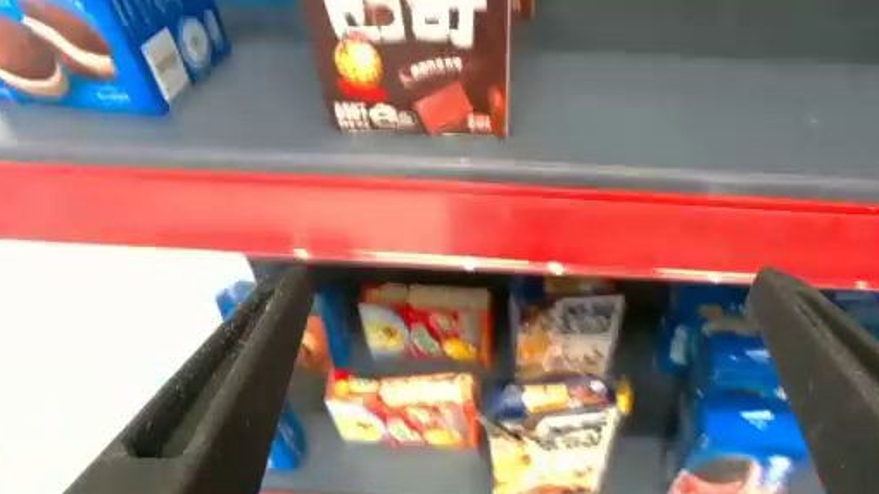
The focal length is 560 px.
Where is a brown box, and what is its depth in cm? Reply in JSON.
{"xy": [411, 52], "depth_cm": 24.1}
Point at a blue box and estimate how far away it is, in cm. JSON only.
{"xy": [90, 52], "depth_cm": 26.2}
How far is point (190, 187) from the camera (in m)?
0.255
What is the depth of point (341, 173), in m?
0.254
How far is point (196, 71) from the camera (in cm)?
30.0
